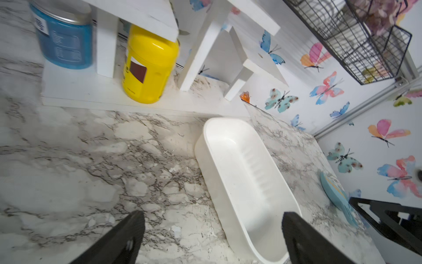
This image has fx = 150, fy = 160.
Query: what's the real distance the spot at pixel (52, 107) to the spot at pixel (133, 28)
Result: 16 cm
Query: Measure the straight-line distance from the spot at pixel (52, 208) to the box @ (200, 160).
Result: 20 cm
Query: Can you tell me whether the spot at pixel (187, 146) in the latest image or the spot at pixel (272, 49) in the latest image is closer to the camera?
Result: the spot at pixel (187, 146) in the latest image
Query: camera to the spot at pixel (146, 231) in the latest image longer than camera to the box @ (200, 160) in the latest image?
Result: no
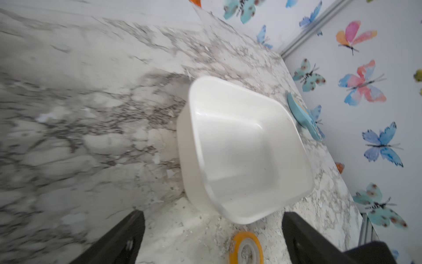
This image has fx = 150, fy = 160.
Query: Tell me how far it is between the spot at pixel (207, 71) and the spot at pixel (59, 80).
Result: 22 cm
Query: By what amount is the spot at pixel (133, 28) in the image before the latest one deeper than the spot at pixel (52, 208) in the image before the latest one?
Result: 4 cm
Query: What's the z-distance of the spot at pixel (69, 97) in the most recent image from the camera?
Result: 15 cm
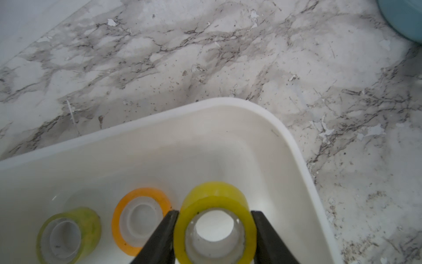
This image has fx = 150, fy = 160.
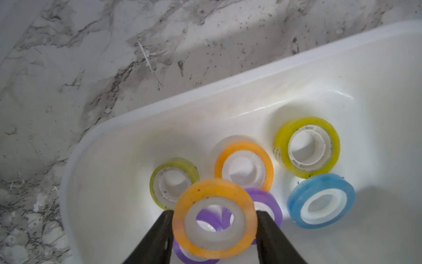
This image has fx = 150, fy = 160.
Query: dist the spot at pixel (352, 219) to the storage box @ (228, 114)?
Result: 15 cm
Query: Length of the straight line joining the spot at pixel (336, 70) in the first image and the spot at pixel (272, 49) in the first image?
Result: 28 cm
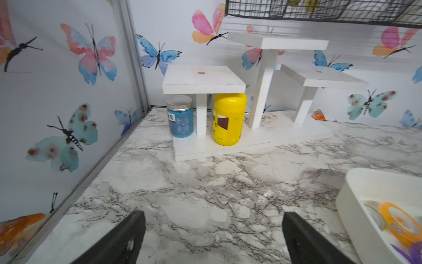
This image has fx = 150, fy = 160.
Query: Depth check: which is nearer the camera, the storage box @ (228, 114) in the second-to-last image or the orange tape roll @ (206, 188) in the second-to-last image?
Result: the orange tape roll
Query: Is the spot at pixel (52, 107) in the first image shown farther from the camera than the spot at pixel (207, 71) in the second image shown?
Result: no
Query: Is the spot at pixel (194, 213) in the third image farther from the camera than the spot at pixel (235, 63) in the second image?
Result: no
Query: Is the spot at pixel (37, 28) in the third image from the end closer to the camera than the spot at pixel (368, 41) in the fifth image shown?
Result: yes
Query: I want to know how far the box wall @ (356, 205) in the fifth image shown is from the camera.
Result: 21 cm
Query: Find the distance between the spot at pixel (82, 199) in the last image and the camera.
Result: 26 cm
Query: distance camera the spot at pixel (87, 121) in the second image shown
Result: 15 cm
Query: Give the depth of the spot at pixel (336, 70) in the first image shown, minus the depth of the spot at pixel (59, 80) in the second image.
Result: 39 cm
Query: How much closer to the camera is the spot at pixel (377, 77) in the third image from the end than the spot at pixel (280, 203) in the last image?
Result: 10 cm
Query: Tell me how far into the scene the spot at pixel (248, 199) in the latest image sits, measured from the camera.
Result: 27 cm
